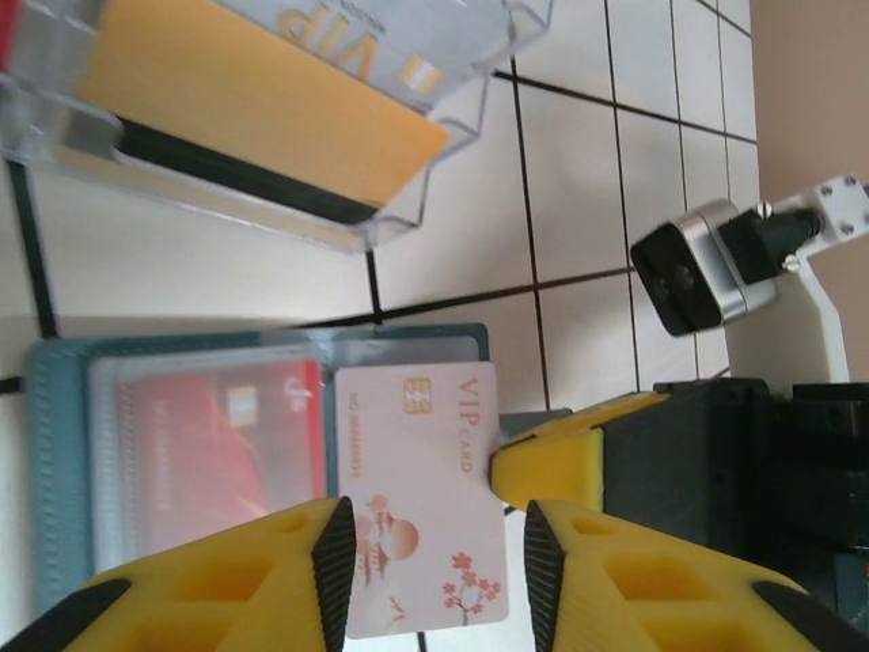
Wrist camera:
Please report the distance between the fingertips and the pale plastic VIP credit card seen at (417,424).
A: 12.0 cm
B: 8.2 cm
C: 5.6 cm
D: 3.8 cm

B: 8.2 cm

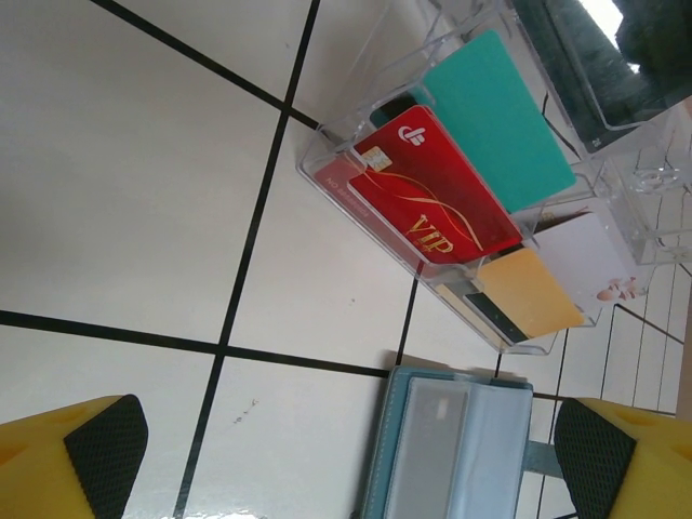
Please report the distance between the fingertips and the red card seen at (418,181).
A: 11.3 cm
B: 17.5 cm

A: 11.3 cm

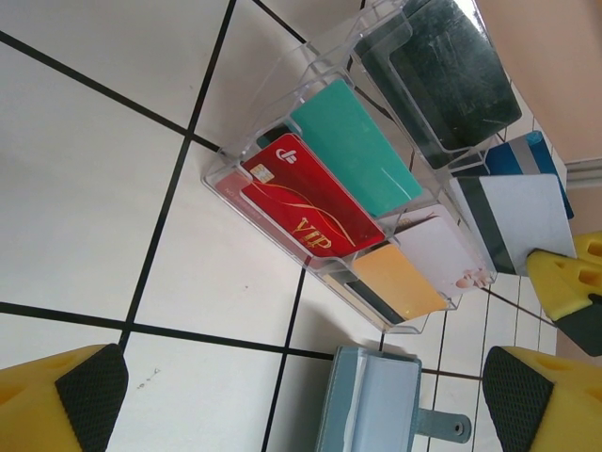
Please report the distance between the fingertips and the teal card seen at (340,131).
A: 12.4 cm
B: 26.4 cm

A: 12.4 cm

